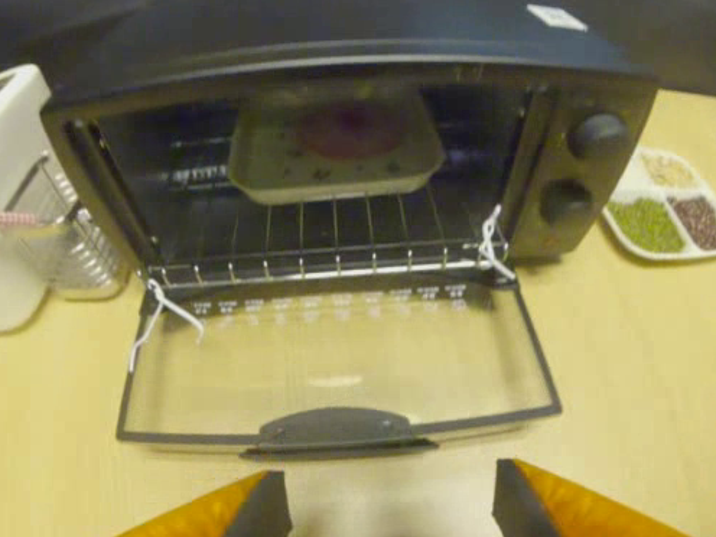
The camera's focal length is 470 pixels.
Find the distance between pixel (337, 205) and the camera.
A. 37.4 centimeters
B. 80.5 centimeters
A
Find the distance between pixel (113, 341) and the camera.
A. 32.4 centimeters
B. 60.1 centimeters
A
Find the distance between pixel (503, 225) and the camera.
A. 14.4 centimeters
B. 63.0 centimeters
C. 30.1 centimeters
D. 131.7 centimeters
C
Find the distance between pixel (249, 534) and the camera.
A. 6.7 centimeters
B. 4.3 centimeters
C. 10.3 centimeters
C
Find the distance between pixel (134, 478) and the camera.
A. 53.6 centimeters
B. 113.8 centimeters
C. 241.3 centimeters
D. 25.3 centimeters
D
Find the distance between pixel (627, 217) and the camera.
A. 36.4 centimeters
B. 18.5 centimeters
A
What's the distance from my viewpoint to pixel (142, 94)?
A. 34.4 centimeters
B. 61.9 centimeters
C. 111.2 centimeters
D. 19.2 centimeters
D
